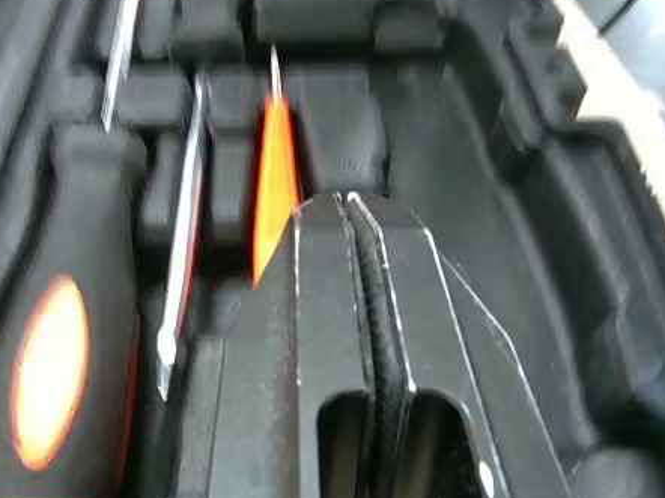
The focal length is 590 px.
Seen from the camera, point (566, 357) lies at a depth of 0.13m.
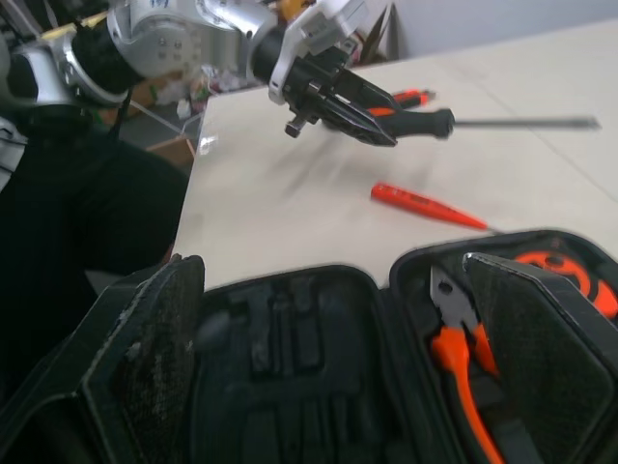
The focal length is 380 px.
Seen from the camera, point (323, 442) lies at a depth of 0.20m.
